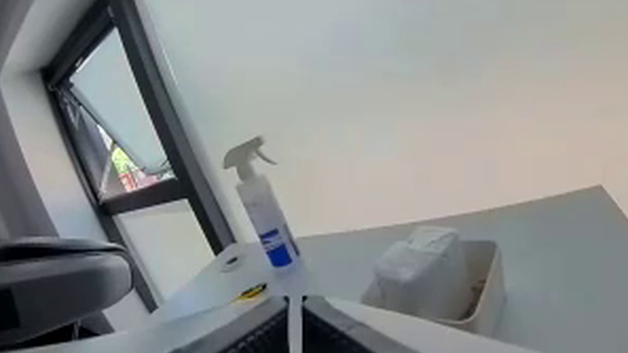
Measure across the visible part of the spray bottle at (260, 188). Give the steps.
Real size ≈ 22.6 cm
Edge pixels: (241, 146), (293, 259)
Apparent size = √((293 − 241)² + (259 − 146)²) = 124 px
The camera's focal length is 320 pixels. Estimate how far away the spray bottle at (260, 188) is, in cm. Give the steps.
Distance = focal length × real size ÷ apparent size = 320 × 22.6 ÷ 124 = 58.3 cm
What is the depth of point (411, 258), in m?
0.291
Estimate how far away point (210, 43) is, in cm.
105.3
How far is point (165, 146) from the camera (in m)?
1.181
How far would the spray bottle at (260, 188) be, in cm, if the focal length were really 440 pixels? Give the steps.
Distance = focal length × real size ÷ apparent size = 440 × 22.6 ÷ 124 = 80.2 cm
